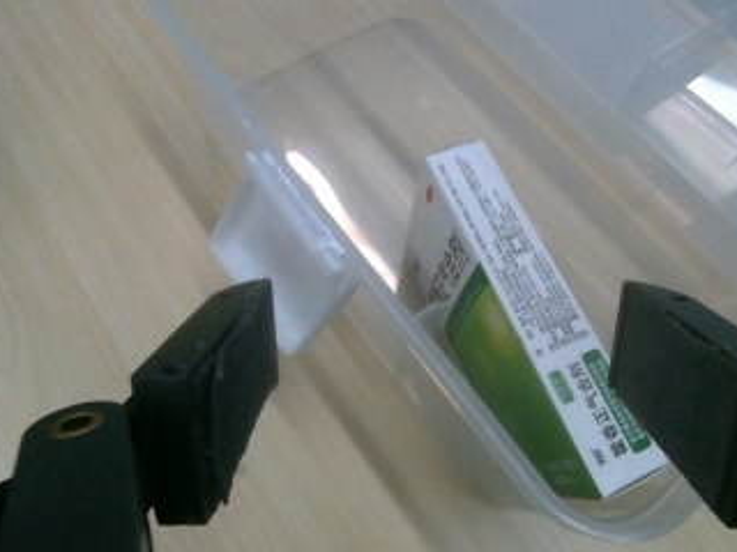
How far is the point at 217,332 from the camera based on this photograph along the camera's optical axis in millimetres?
78

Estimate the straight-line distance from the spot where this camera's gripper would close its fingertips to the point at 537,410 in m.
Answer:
0.090

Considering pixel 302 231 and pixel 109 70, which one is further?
pixel 109 70

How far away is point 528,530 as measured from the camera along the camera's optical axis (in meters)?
0.236

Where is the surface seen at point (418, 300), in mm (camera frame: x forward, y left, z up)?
(279, -28, -13)

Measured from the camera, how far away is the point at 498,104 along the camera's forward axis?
340 millimetres

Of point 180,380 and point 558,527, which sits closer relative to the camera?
point 180,380

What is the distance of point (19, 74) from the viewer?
1.087ft

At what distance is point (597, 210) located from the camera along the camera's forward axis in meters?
0.309

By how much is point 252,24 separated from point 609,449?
1.146 ft

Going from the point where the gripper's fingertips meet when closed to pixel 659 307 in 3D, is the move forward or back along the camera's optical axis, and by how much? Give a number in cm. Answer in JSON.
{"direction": "back", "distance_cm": 2.9}

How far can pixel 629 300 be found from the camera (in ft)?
0.302

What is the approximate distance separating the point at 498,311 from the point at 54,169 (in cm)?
27.5

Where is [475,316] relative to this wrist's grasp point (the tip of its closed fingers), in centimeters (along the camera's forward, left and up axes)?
(9.3, -2.9, -1.0)

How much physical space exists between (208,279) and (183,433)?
223 millimetres

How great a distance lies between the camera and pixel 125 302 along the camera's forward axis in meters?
0.274

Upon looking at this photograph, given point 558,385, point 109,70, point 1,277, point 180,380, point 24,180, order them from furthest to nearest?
point 109,70
point 24,180
point 1,277
point 558,385
point 180,380

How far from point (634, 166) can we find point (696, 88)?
9.8 centimetres

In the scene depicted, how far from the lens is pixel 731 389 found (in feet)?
0.219

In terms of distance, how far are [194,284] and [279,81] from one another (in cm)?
15.2

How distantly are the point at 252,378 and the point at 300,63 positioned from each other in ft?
1.011

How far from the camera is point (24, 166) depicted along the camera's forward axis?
30.5 centimetres

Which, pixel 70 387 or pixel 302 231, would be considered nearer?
pixel 302 231

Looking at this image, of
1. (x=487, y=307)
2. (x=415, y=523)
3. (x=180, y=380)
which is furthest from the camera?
(x=415, y=523)

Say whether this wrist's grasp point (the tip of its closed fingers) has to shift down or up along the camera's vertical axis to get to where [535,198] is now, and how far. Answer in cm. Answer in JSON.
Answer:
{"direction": "up", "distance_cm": 5.5}

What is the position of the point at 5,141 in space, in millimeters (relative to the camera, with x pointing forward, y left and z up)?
(311, 217, 81)

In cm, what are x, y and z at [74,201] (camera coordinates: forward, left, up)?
(29.7, 16.9, 4.3)
